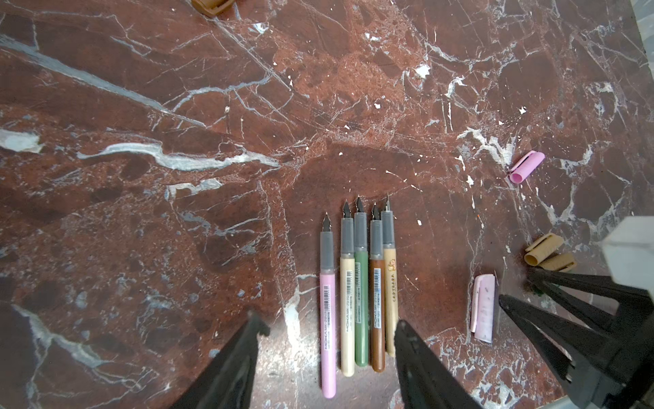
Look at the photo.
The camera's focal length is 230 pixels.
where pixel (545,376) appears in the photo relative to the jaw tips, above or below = below
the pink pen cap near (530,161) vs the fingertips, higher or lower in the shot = higher
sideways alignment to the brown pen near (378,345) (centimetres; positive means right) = +4
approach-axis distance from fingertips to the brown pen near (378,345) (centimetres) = 5
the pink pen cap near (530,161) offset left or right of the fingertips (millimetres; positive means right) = +245
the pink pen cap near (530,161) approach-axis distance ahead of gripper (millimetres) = 200
